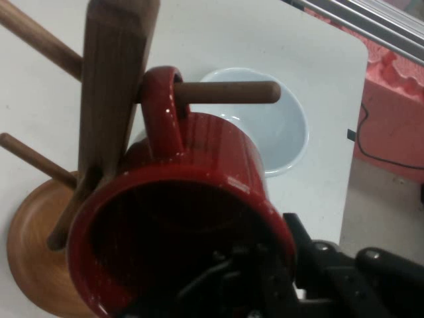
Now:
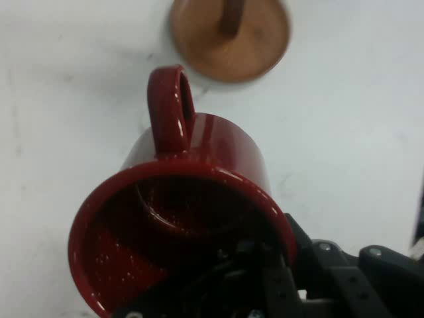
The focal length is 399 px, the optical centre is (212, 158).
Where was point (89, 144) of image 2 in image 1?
out of view
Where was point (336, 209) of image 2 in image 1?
out of view
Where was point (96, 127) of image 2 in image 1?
out of view
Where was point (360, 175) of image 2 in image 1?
out of view
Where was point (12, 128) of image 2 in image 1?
out of view
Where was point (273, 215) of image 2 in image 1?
moved
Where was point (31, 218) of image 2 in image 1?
out of view
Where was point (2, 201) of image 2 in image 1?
out of view
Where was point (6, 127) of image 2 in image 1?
out of view
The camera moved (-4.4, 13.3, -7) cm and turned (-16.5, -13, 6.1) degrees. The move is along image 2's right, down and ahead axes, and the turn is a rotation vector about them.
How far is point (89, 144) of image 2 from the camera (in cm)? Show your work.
In image 1: out of view, so can't triangulate
Depth ≈ 45.1 cm
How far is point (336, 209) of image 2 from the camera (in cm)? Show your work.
In image 1: out of view, so can't triangulate
Depth ≈ 44.8 cm
